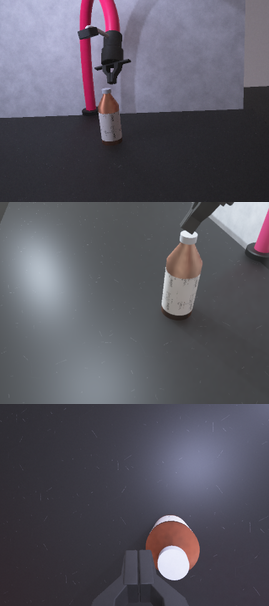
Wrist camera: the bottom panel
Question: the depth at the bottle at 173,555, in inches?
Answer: 6.3

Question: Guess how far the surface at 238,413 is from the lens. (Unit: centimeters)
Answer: 31.0

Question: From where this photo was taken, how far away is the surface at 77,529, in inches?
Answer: 15.0

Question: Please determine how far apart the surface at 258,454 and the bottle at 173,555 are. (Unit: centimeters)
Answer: 28.2

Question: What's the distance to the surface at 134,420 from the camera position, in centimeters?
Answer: 35.0

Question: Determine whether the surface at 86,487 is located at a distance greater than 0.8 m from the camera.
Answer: no

